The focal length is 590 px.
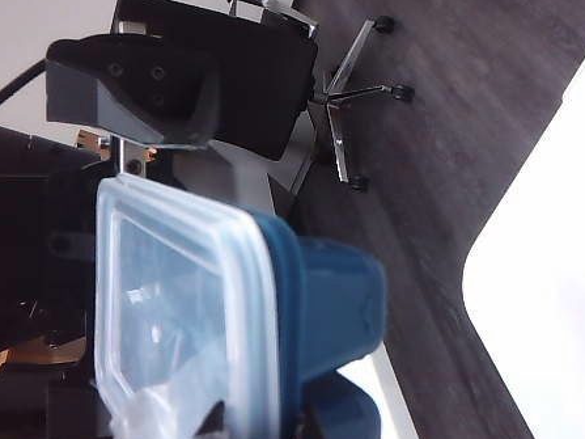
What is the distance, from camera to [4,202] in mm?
252

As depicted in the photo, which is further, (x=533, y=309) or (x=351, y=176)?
(x=351, y=176)

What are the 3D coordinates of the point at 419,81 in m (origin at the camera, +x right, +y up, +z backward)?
(0.435, 0.471, -2.001)

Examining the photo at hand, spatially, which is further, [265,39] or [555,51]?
[265,39]

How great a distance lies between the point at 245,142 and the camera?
2095mm

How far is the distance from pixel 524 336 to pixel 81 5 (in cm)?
306.7

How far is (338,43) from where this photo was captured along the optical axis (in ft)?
9.021

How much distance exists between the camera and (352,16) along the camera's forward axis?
264.1 cm

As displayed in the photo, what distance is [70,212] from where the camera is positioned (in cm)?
25.4

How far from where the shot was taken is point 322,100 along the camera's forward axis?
2.266m

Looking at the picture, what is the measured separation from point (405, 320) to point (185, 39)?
3.638 feet

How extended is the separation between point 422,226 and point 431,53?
1.970ft

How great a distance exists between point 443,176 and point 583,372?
55.65 inches

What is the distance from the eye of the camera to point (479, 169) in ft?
5.312

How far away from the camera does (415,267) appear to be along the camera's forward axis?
1835 mm

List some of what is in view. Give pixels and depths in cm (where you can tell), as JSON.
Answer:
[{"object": "lid", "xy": [173, 329]}, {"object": "blue tray", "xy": [330, 308], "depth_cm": 12.3}, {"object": "black office chair", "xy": [219, 84]}]

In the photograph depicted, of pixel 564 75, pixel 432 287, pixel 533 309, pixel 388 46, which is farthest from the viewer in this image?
pixel 388 46

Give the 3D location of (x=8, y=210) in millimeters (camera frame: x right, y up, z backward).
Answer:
(-117, 4, -252)
